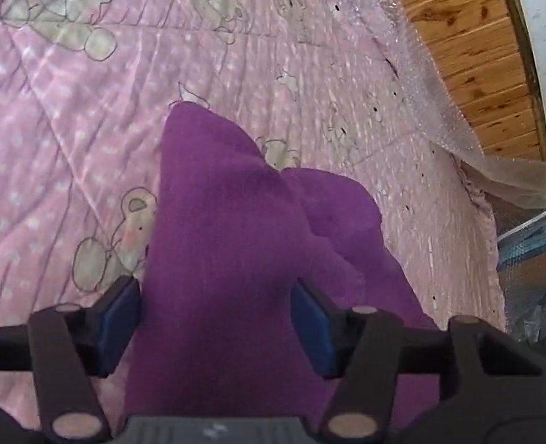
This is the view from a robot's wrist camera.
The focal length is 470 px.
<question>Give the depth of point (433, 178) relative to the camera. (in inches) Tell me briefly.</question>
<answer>Point (433, 178) sits 27.1 in from the camera.</answer>
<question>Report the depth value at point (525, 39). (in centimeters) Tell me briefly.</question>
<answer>The range from the camera to point (525, 39) is 62.1 cm.</answer>
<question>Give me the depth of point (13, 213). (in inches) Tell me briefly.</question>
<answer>The range from the camera to point (13, 213) is 5.2 in.</answer>
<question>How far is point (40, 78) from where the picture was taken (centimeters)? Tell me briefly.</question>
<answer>Point (40, 78) appears at a camera distance of 15.1 cm.</answer>
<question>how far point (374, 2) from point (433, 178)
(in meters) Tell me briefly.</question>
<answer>The segment joining point (374, 2) and point (433, 178) has a length of 0.293 m.</answer>
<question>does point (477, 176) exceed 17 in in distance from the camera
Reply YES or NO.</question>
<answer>YES</answer>
